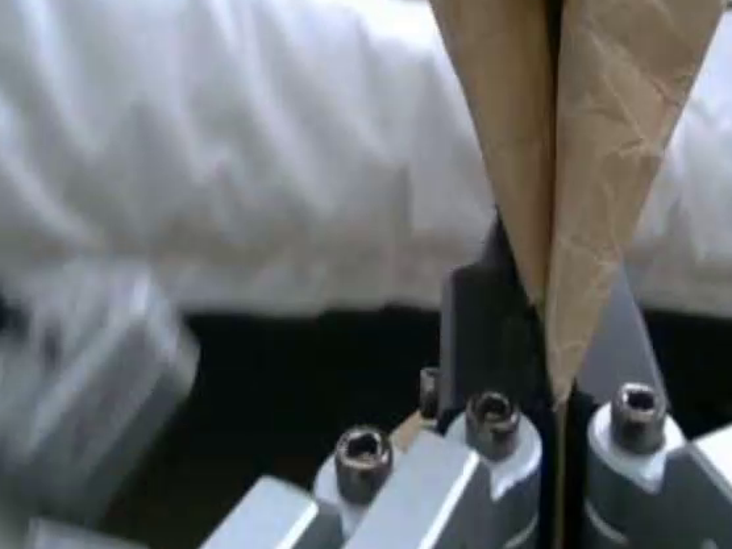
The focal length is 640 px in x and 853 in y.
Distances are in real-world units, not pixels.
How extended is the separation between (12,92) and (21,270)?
0.328 ft

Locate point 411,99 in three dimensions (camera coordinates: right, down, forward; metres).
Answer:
(0.047, -0.130, 0.634)

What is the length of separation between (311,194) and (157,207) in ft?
0.42

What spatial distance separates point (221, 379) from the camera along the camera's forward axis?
0.70 metres

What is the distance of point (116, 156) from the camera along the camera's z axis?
0.54m

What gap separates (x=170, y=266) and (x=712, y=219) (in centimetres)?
74.5

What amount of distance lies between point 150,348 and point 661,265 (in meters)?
0.83

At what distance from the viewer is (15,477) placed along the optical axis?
16.7cm

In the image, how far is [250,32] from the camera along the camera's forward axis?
57.6 centimetres

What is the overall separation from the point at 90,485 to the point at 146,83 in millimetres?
408

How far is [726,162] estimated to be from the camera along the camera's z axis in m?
0.91

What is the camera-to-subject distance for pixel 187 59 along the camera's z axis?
0.55 meters

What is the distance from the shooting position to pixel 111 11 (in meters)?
0.52

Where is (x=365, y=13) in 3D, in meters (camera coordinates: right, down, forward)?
(0.002, -0.191, 0.630)

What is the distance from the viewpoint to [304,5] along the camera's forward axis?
602 millimetres

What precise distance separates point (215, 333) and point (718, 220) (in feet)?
2.35

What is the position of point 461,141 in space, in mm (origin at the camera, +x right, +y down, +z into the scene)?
(101, -104, 658)

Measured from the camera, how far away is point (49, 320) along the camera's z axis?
183 millimetres
